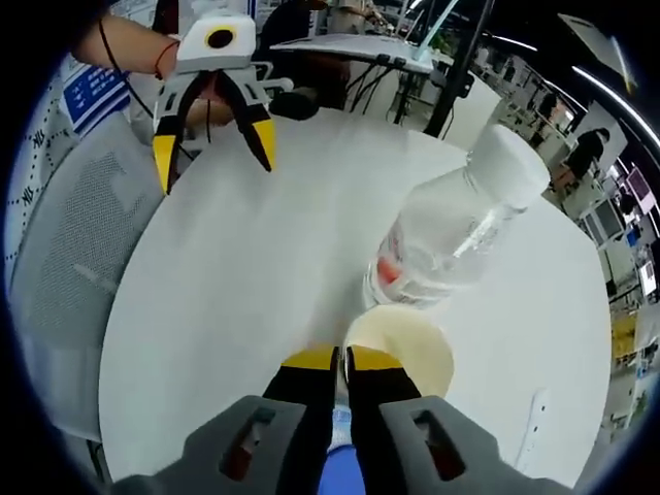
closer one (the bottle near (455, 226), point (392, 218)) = The bottle near (455, 226)
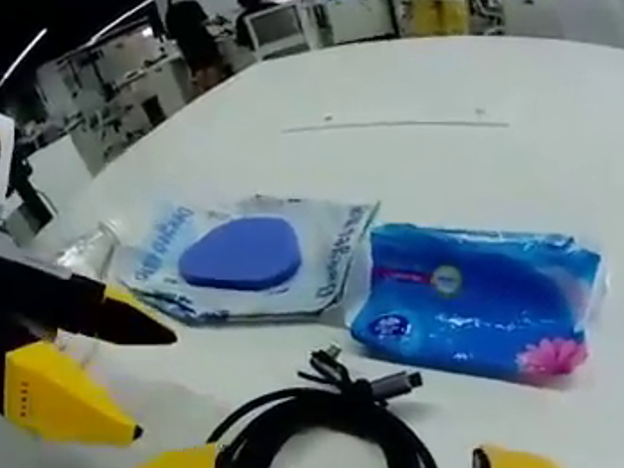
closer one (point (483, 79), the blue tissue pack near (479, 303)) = The blue tissue pack near (479, 303)
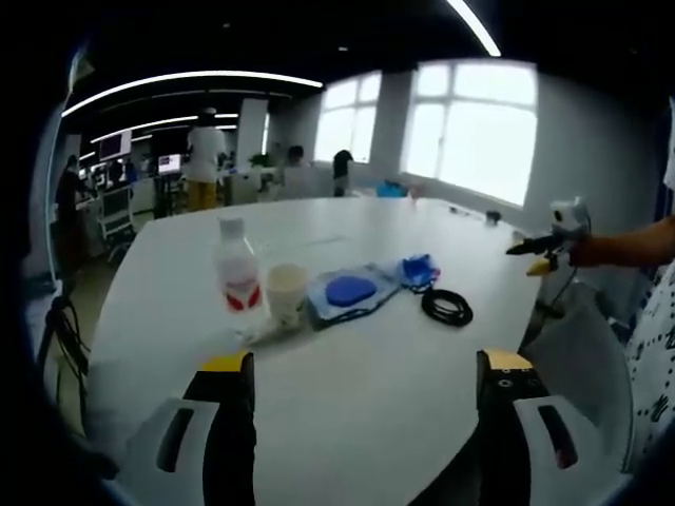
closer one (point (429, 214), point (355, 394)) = Point (355, 394)
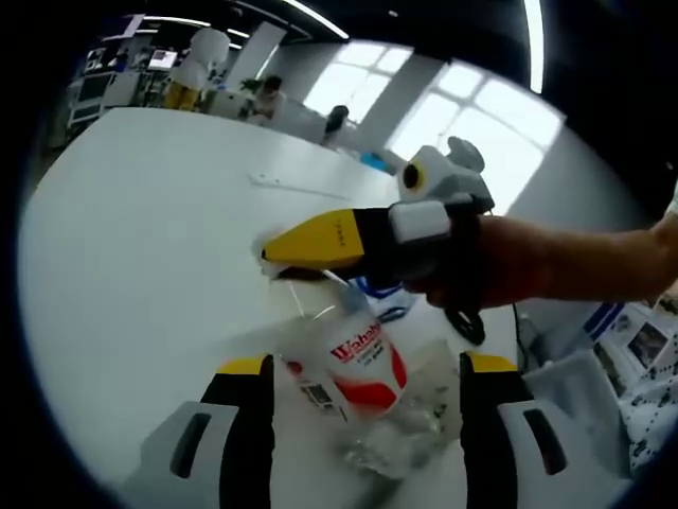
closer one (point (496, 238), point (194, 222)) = Point (496, 238)
